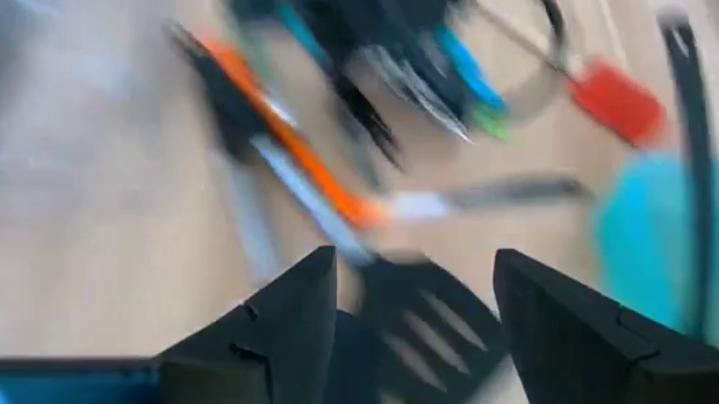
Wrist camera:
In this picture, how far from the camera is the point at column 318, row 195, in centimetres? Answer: 34.1
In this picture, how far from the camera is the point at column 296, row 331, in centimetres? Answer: 7.0
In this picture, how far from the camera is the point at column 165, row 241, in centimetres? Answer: 32.3
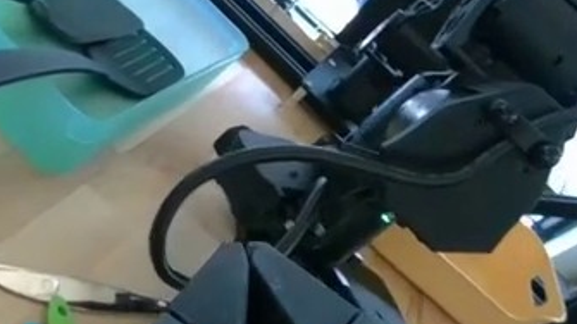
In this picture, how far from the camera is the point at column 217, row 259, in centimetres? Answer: 9.5
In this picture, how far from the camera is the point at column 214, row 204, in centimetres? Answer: 45.9
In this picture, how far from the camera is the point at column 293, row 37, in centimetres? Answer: 76.7
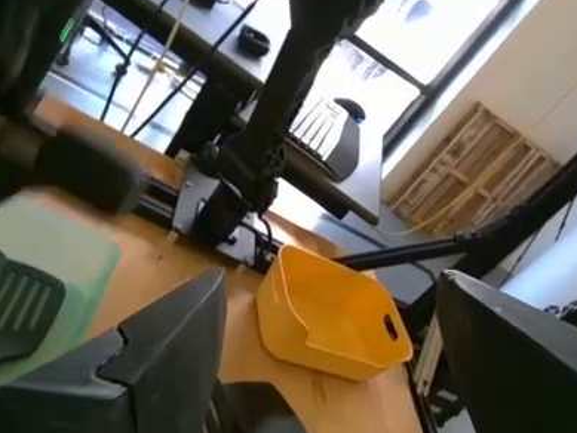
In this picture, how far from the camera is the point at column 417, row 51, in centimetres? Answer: 352.2
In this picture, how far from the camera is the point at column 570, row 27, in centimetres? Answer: 296.4
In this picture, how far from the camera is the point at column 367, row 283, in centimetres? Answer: 71.9
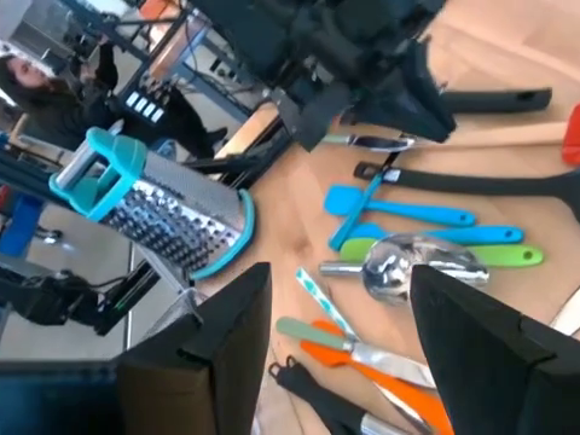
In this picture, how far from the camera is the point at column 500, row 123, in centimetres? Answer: 38.1
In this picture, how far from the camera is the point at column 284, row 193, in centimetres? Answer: 59.9
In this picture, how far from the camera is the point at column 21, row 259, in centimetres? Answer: 376.8
